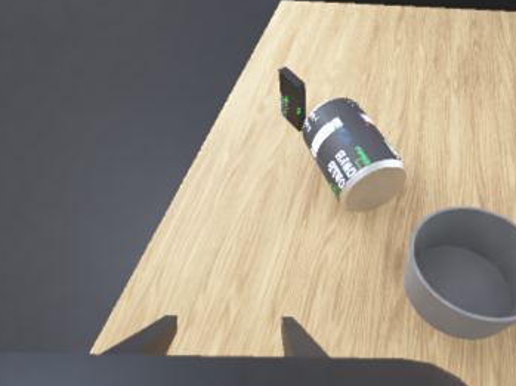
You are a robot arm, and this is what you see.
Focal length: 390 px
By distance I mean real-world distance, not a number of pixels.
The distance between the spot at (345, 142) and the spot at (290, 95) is 4.8 in.
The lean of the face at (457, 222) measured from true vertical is 5 deg.
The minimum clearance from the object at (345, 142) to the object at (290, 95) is 1.4 in.
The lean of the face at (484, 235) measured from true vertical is 6 deg.
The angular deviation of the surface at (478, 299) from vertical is 90 deg.
